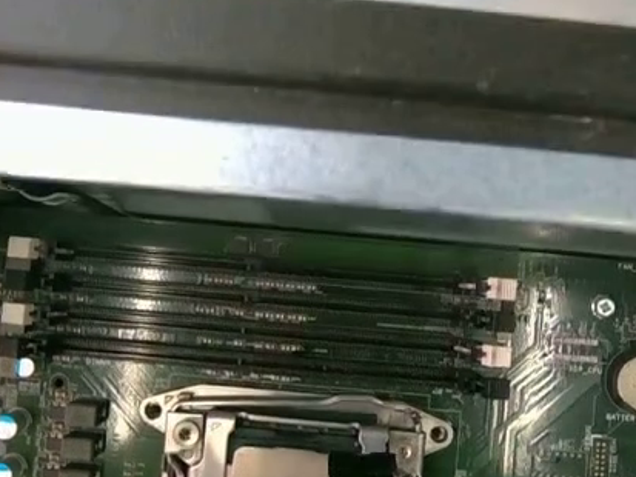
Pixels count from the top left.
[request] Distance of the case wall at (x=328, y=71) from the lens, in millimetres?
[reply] 54 millimetres.
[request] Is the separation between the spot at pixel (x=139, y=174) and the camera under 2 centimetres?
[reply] No.
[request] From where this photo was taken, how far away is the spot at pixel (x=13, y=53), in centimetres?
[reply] 5.4 centimetres.
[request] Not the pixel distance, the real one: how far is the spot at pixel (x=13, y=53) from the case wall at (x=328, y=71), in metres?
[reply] 0.028 metres.
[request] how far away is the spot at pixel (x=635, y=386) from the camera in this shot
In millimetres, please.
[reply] 196 millimetres.
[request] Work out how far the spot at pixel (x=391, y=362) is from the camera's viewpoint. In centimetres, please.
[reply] 19.9 centimetres.
